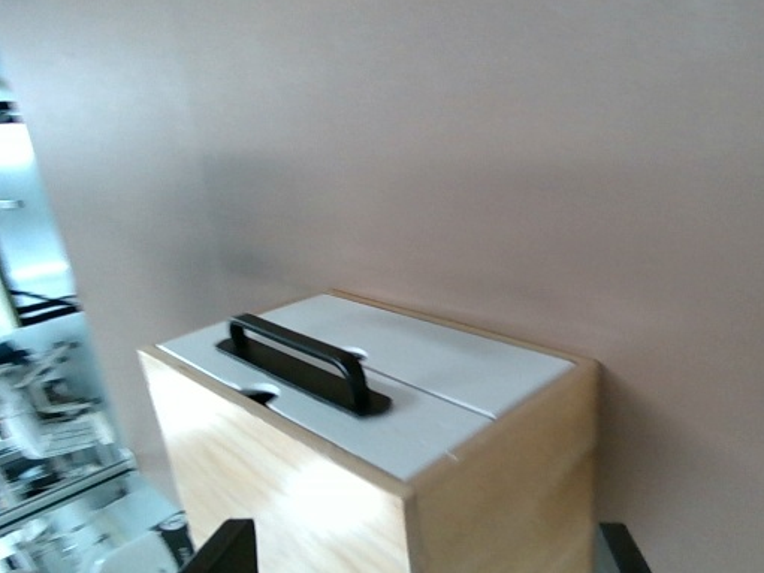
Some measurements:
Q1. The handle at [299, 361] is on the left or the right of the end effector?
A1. left

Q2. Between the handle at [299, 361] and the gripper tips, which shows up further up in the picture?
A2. the handle at [299, 361]

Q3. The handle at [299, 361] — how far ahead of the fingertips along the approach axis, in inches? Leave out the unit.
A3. 10.7

